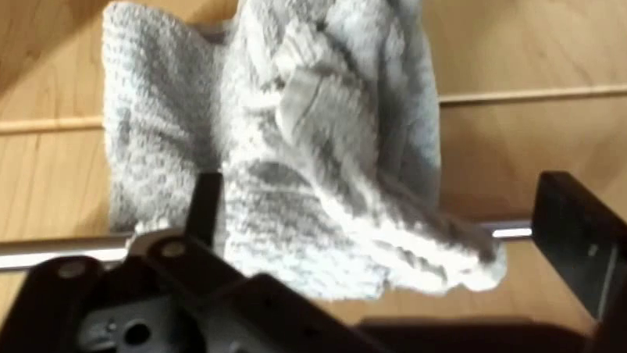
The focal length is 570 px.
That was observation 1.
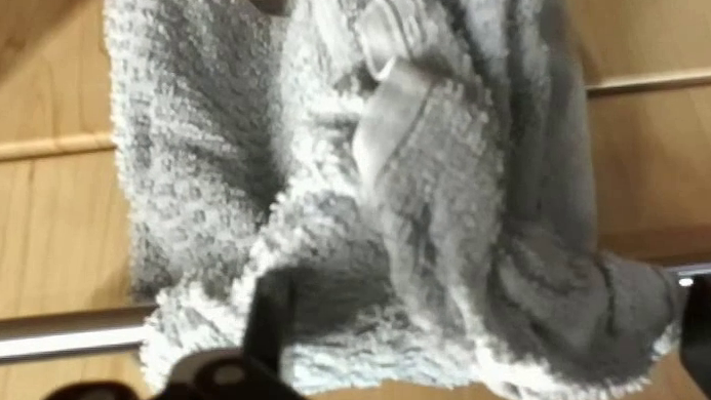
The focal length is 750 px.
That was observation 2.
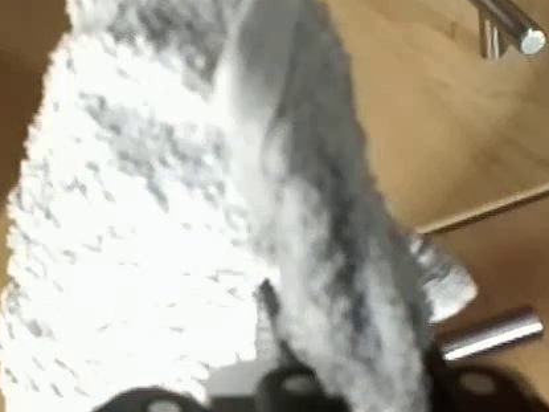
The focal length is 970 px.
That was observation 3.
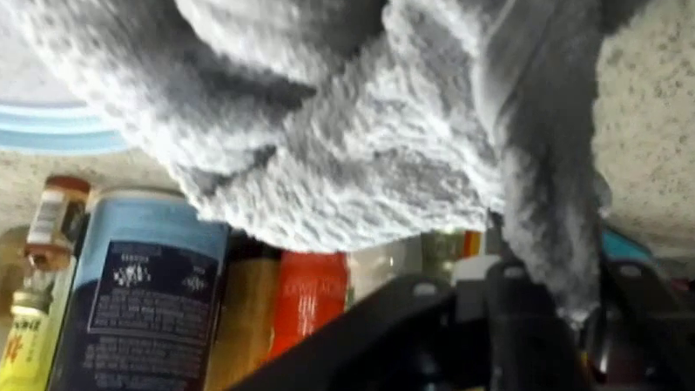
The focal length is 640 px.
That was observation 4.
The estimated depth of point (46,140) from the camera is 320 millimeters.
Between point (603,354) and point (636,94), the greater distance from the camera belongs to point (636,94).
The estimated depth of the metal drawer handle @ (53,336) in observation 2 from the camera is 187 millimeters.
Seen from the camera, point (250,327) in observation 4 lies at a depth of 423 millimeters.
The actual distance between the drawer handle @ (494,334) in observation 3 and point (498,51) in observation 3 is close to 166 millimeters.
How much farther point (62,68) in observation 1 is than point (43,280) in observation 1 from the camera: 185 millimeters.
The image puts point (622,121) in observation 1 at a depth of 271 millimeters.
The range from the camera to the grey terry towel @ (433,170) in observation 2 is 157 millimeters.
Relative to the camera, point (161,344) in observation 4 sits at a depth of 369 millimeters.
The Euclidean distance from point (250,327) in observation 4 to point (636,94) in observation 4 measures 279 millimeters.
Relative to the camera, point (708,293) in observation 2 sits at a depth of 154 millimeters.
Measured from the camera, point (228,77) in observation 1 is 251 millimeters away.
